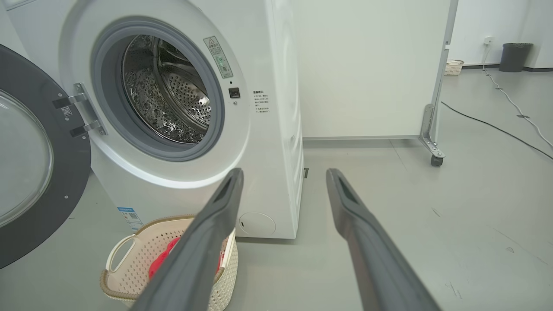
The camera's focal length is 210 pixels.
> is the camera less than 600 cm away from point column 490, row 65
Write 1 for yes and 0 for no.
1
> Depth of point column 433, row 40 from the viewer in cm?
It's 78.5 cm away.
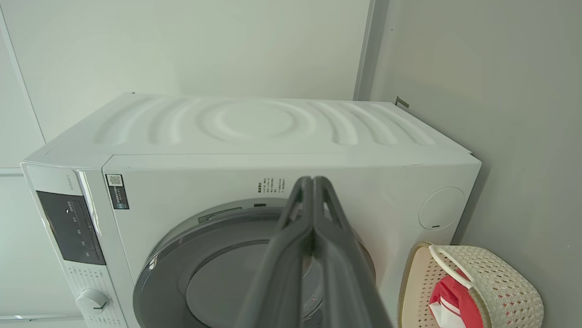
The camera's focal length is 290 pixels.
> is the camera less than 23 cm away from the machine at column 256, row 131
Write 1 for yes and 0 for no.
0
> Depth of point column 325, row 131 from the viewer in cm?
It's 51.4 cm away.
